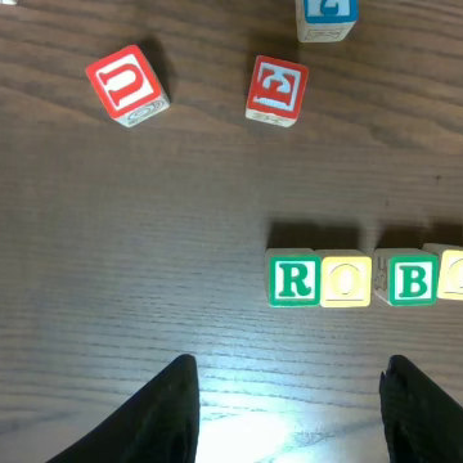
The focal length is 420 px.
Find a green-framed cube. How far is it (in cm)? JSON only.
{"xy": [293, 264], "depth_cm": 24.0}
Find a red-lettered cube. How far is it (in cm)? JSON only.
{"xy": [122, 76], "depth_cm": 21.8}
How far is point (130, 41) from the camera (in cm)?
24.5
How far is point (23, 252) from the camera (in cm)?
25.0
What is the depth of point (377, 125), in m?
0.268
